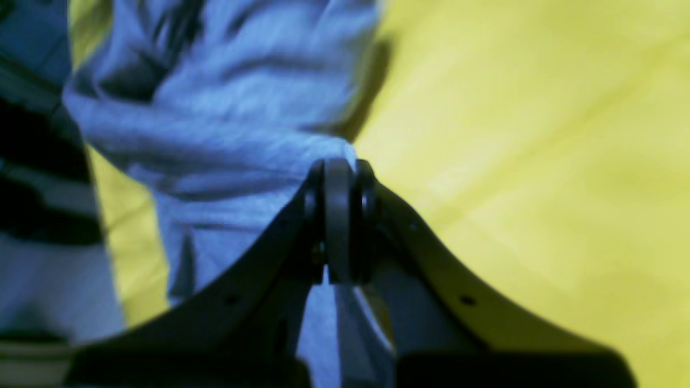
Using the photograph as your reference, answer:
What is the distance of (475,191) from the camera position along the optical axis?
0.568 feet

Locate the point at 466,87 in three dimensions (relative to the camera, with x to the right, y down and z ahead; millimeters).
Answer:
(78, -70, 193)

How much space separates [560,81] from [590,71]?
1.6 centimetres

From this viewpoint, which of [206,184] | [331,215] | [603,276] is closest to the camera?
[331,215]

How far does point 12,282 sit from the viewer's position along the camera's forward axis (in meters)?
1.281

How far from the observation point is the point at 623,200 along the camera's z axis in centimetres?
14.9

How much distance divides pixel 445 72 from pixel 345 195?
0.499 ft

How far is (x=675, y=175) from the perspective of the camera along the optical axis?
0.473ft

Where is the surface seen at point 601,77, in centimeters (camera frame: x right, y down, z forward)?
(14.4, -6.6, 16.5)

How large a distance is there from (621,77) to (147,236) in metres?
0.338

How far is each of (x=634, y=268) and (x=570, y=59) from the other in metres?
0.120

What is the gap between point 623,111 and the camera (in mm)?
158

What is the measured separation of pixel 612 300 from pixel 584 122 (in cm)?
9.5

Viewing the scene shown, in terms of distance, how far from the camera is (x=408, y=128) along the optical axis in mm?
197

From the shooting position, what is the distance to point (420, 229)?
82mm

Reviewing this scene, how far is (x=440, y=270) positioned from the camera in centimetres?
6.7

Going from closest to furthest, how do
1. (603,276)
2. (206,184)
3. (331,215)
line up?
1. (331,215)
2. (603,276)
3. (206,184)

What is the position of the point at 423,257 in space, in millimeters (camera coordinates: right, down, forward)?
(18, 15, 71)

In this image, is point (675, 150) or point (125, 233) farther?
point (125, 233)

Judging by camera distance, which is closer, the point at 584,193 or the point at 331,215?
the point at 331,215

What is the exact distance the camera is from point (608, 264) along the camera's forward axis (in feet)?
0.473

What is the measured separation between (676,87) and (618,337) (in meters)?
0.133

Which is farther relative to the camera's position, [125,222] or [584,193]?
[125,222]
